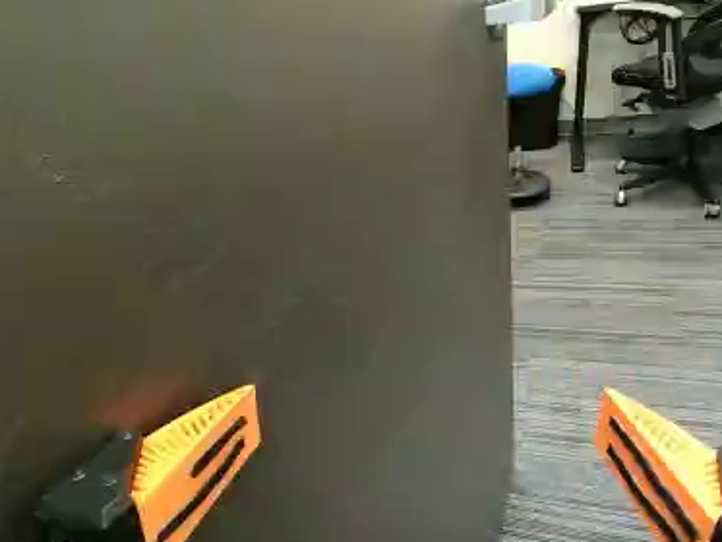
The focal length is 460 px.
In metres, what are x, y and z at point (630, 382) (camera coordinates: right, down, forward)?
(0.758, 0.312, 1.207)

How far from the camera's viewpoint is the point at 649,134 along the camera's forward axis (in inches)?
97.98

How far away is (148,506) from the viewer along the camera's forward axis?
0.126m

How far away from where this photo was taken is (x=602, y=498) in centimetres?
96.6

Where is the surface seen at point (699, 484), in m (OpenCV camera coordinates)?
(0.091, 0.058, 0.111)

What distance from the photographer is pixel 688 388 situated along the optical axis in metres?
1.147

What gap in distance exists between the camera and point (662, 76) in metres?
1.696

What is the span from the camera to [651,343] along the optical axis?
1.304m

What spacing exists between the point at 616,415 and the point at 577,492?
103.9cm

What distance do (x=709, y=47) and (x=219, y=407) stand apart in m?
2.145

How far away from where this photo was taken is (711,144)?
2.340 m

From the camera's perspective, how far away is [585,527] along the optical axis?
3.034ft

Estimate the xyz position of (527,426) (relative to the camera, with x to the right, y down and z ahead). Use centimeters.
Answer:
(44.4, 41.5, 116.6)

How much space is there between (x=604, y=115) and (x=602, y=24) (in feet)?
1.651

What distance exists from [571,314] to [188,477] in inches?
60.93

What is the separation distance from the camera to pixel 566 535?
922mm
